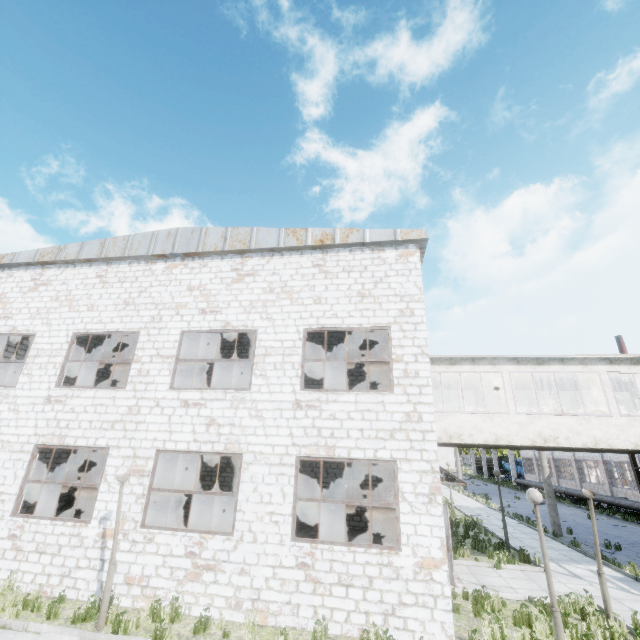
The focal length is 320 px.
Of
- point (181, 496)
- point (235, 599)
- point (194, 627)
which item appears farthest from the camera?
point (181, 496)

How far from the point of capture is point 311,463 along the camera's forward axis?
17828 mm

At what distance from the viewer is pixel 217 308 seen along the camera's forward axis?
11.6 metres

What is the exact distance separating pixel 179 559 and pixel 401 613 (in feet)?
19.5

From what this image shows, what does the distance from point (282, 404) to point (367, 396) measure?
104 inches

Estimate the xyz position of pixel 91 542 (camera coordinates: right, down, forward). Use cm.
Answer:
(-666, 648, 932)

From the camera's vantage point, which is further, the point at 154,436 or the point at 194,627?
the point at 154,436

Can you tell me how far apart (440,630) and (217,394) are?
27.4 ft

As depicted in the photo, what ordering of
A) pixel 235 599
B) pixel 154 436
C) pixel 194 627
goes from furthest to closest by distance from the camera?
pixel 154 436 > pixel 235 599 > pixel 194 627

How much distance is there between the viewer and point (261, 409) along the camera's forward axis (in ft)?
32.8

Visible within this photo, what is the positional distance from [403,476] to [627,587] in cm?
1033

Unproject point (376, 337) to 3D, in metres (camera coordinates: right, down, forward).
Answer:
(3.52, 1.09, 19.95)

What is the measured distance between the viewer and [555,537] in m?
17.3

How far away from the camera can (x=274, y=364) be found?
1049 centimetres

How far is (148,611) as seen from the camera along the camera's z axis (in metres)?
8.23

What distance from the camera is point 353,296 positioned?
10969mm

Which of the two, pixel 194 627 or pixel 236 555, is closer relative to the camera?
pixel 194 627

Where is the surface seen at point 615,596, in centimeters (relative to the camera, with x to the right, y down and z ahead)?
(970, 907, 1050)

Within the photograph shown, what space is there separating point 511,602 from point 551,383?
884 centimetres

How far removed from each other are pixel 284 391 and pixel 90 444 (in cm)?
663

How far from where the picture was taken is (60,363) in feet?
38.7

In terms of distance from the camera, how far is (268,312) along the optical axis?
36.9 ft
